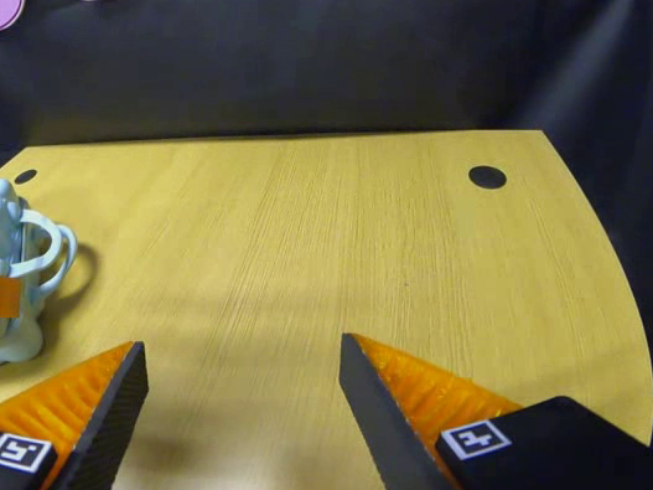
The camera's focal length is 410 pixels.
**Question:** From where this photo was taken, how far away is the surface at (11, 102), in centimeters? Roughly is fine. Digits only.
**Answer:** 63

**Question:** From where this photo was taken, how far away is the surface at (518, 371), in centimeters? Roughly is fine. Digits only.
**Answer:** 34

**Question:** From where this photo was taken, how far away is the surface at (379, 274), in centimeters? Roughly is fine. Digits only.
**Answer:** 45

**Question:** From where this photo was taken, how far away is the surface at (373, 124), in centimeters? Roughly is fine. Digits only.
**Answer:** 65

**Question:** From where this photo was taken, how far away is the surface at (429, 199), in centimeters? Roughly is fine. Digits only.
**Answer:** 54

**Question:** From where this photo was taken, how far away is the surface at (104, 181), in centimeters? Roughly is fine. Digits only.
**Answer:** 64

